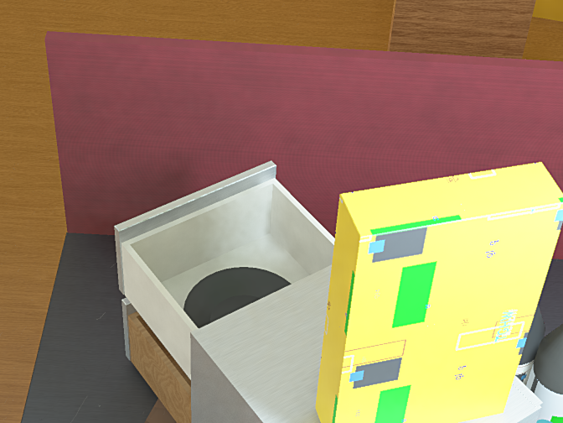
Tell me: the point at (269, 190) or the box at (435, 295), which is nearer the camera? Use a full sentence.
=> Weighing the point at (269, 190) against the box at (435, 295) for camera distance, the nearer is the box at (435, 295).
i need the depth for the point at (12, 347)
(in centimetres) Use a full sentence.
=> The z-distance from the camera to the point at (12, 347) is 253 cm.
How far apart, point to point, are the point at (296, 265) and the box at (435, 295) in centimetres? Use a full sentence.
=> The straight-line distance between the point at (296, 265) and the box at (435, 295) is 52 cm.
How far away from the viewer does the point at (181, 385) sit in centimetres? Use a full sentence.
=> The estimated depth of the point at (181, 385) from the camera is 142 cm.
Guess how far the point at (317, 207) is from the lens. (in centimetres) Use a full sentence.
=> From the lens, the point at (317, 207) is about 178 cm away.
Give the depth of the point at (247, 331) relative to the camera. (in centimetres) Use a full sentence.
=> The depth of the point at (247, 331) is 127 cm.
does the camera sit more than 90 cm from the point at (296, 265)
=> Yes
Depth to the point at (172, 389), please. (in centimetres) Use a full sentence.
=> In camera coordinates, the point at (172, 389) has a depth of 146 cm.
